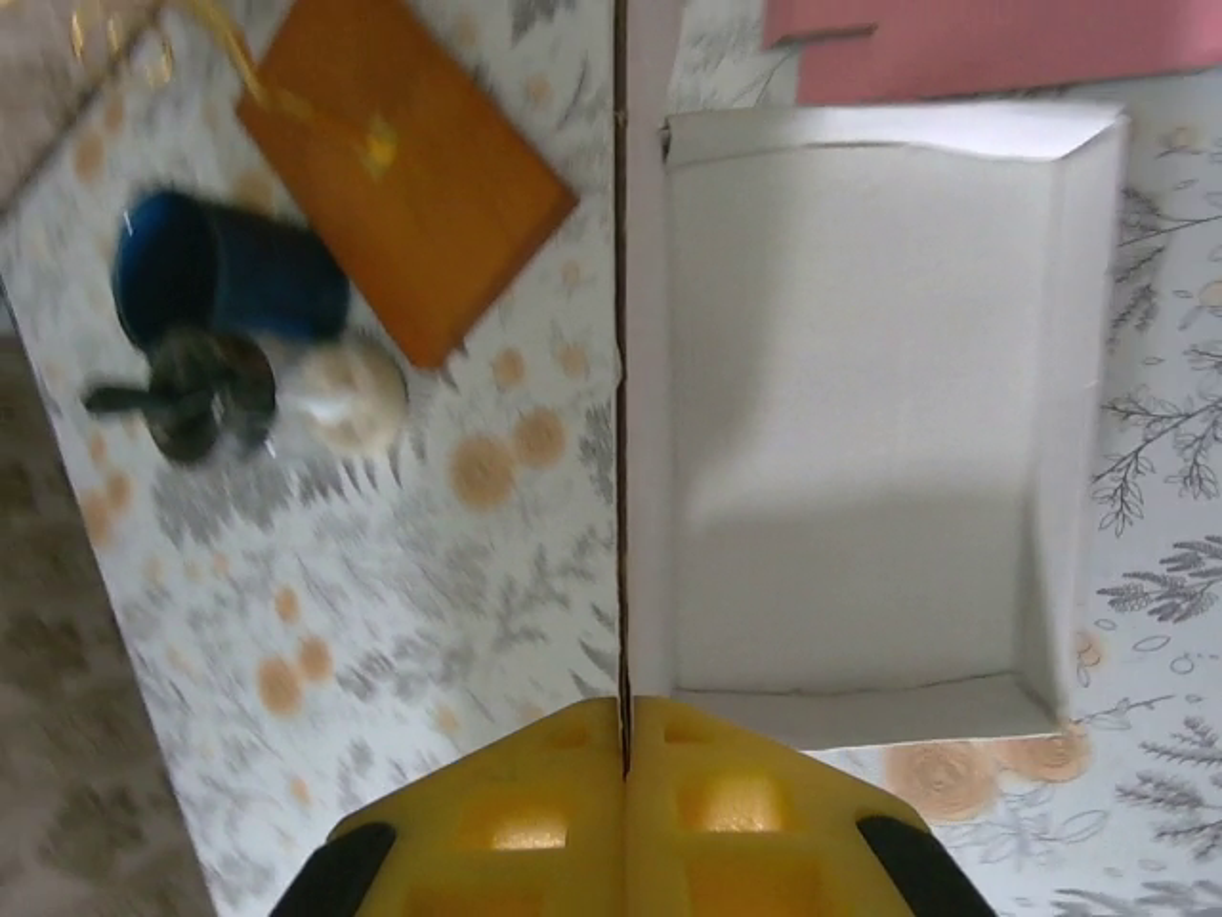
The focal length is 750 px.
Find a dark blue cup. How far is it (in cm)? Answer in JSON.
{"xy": [226, 262], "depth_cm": 34.9}
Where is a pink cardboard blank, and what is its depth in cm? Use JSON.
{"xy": [927, 48], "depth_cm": 27.3}
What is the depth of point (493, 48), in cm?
37.4
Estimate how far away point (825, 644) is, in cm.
27.0
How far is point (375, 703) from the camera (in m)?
0.436
